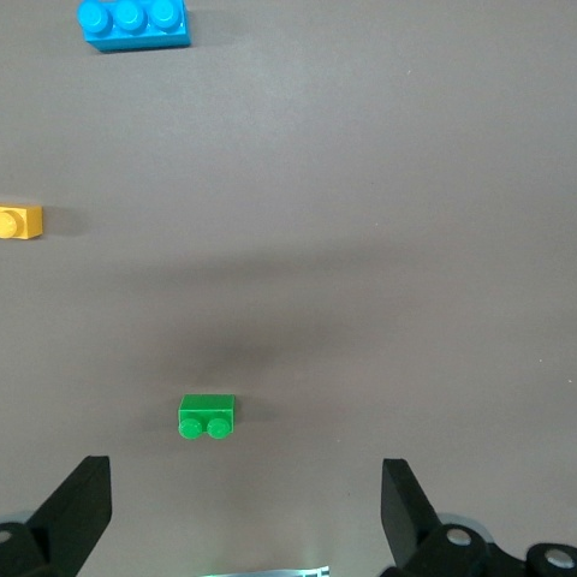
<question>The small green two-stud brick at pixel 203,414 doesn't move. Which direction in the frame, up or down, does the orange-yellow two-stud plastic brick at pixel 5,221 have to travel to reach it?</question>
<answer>Down.</answer>
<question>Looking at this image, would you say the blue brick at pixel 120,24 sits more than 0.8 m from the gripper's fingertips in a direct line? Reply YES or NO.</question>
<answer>NO.</answer>
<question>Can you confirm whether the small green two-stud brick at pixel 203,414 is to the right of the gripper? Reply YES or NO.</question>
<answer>NO.</answer>
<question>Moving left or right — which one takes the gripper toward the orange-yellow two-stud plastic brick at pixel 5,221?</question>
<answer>Left.</answer>
